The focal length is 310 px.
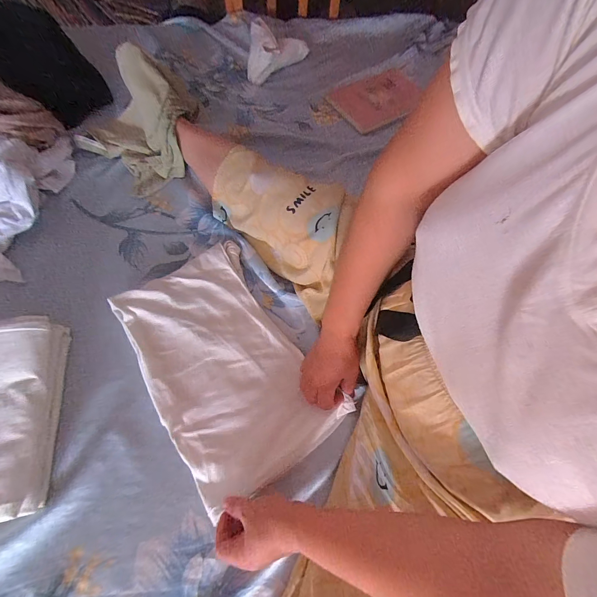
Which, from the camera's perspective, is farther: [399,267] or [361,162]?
[361,162]

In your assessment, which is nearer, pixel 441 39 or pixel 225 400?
pixel 225 400

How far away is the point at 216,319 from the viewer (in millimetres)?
536

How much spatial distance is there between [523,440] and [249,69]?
1.005 m

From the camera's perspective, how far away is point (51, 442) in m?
0.436

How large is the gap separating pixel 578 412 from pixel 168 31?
1.234m

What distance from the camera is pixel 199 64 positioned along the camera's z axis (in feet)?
2.783

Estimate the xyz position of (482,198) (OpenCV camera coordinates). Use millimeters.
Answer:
(132, -72, 220)

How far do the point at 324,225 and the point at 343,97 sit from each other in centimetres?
56.8

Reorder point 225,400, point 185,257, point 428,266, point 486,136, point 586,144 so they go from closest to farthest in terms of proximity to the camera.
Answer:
point 586,144 → point 486,136 → point 428,266 → point 225,400 → point 185,257

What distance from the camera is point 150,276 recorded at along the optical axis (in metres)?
0.584

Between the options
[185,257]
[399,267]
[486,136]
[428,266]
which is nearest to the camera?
[486,136]

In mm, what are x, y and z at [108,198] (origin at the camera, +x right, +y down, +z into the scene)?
(-402, -213, 648)

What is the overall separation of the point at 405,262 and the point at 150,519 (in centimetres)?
48.0

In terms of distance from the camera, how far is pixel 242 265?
0.601 meters

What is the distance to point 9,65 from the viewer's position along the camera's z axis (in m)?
0.817

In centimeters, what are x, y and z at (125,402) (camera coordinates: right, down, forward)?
(-27.1, 16.3, 47.8)

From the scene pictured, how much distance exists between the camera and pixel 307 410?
0.481 meters

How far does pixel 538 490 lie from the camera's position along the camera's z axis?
180mm

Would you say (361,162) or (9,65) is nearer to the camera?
(361,162)

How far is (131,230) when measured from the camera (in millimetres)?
622

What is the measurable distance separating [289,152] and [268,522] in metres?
0.704

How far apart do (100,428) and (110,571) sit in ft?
0.577
